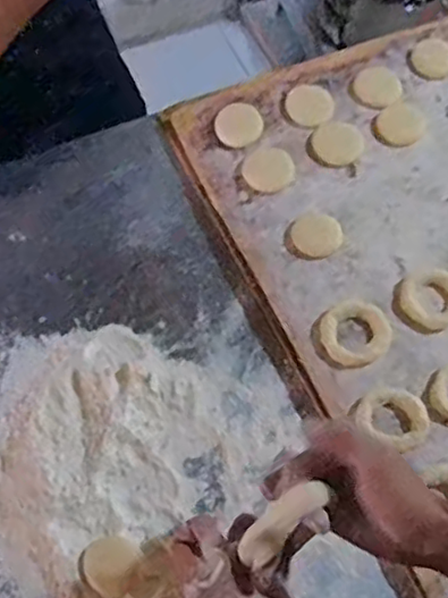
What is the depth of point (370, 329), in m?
0.590
